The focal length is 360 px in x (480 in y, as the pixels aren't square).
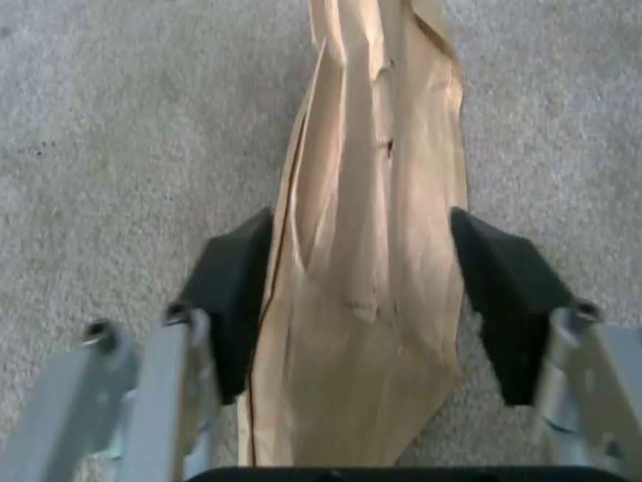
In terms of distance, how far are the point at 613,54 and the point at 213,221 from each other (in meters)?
0.222

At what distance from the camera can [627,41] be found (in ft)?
0.607

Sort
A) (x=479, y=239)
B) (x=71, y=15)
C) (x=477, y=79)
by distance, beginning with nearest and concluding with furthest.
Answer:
(x=479, y=239) → (x=477, y=79) → (x=71, y=15)

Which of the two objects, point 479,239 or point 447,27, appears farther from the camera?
point 447,27

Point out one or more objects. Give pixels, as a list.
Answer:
- tan paper bag [374, 211]

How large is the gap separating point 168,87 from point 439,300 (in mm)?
173

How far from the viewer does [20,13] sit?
23.7cm

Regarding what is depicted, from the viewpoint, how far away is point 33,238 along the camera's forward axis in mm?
184

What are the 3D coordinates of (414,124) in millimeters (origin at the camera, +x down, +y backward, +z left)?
(-39, -154, -41)

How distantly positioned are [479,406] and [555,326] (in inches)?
3.00

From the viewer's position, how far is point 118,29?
0.736ft

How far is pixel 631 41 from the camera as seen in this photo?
18.5 centimetres

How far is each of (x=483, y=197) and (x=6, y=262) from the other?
0.778 feet

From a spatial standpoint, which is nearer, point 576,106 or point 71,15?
point 576,106

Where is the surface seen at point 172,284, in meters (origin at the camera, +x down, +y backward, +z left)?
(0.015, -0.169, 0.070)

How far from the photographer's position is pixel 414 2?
0.162 metres

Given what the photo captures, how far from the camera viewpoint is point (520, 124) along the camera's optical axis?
0.577 feet

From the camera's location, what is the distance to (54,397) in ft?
0.215
